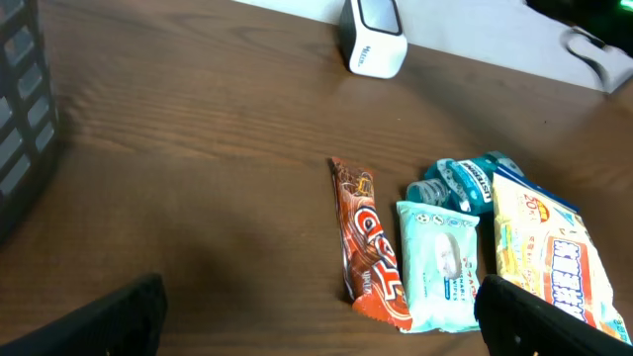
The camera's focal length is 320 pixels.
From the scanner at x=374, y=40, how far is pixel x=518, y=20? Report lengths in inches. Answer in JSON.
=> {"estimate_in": 15.5}
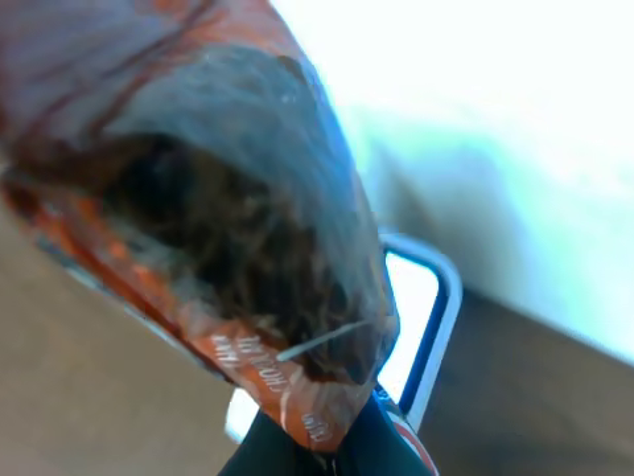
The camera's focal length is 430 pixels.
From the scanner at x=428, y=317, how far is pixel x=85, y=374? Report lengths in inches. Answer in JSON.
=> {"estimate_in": 7.9}
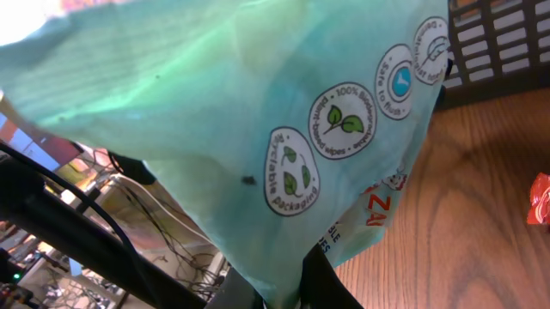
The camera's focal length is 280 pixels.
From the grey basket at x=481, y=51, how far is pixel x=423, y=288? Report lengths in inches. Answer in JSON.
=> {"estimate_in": 11.9}
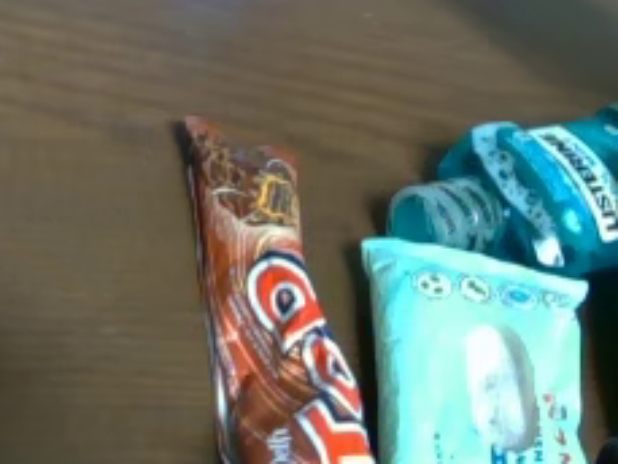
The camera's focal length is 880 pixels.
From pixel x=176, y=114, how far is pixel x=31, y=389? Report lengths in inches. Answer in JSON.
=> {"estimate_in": 5.6}
